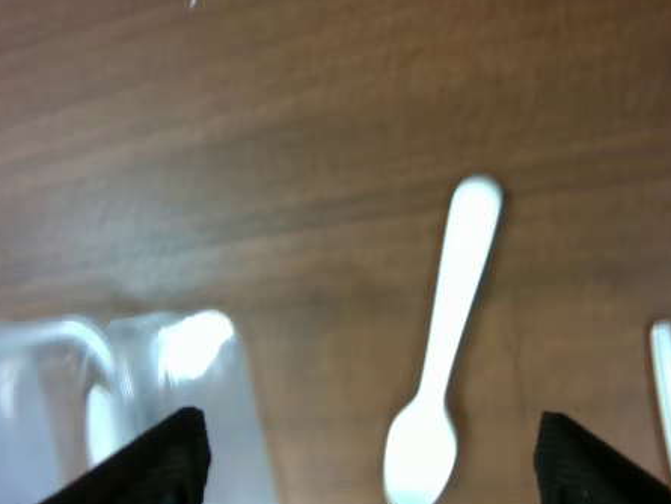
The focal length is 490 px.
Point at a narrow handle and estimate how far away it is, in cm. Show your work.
Position in the image: (477, 196)
Edges: (433, 398), (482, 176)
Span in the image = √((482 - 433)² + (398 - 176)²) = 227 px
Actual span ≈ 10.9 cm
Distance = focal length × actual span / span in the image = 490 × 10.9 / 227 = 23.5 cm
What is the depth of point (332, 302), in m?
0.246
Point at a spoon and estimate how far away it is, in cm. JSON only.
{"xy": [421, 442], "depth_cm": 23.9}
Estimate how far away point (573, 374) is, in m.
0.222
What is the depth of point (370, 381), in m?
0.243
